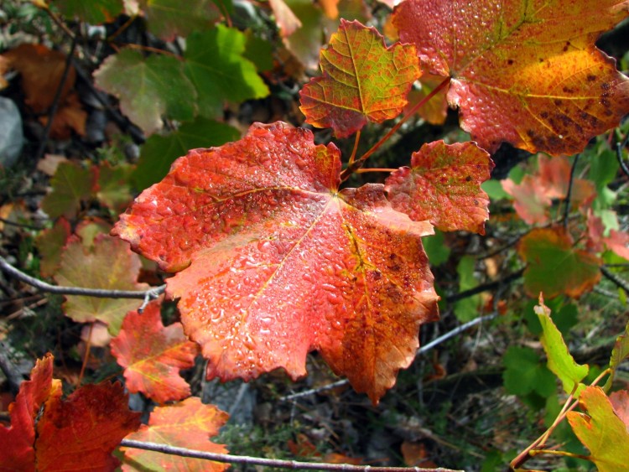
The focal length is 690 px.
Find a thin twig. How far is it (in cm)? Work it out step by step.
Position in the image: (57, 97)
Opposite edges: (38, 159), (74, 35)
Size in the image = sqrt((74 - 38)^2 + (159 - 35)^2) = 129 px
Physical size: about 4.5 cm
Depth = focal length * physical size / size in the image = 690 * 4.5 / 129 = 24.1 cm
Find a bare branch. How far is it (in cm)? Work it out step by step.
Position in the image: (418, 352)
Opposite edges: (280, 401), (496, 315)
Size in the image = sqrt((496 - 280)^2 + (401 - 315)^2) = 232 px
Physical size: about 7.5 cm
Depth = focal length * physical size / size in the image = 690 * 7.5 / 232 = 22.3 cm
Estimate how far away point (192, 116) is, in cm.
20.4
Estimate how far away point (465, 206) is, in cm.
11.7
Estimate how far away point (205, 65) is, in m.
0.210
